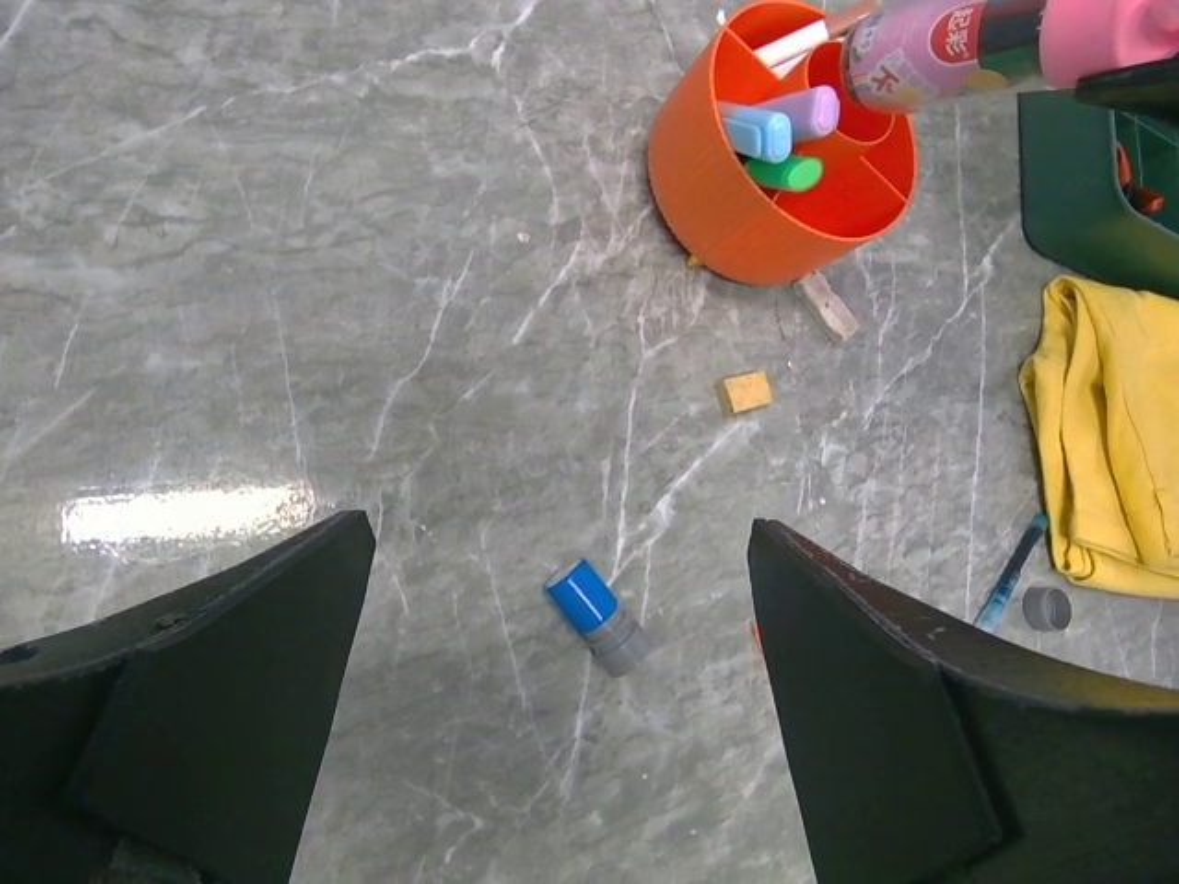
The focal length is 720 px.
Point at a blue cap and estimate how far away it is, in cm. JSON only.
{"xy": [583, 597], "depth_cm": 37.0}
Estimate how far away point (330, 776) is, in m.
0.333
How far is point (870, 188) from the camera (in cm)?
43.0
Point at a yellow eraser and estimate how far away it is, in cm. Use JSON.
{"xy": [743, 391], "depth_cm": 45.4}
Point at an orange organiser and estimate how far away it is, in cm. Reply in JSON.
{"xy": [759, 238], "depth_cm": 41.0}
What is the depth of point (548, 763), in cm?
37.4
